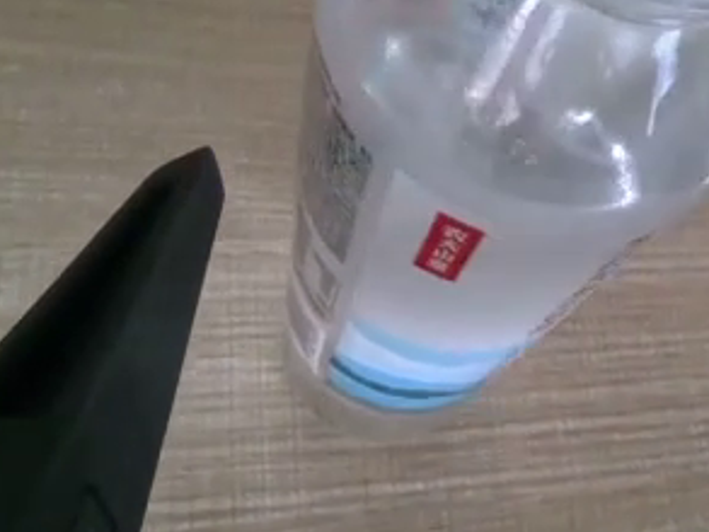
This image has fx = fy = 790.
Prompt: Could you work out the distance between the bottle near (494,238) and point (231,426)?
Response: 132 millimetres.

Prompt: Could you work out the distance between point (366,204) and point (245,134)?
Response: 146 millimetres.

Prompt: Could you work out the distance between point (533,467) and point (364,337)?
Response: 101 millimetres.

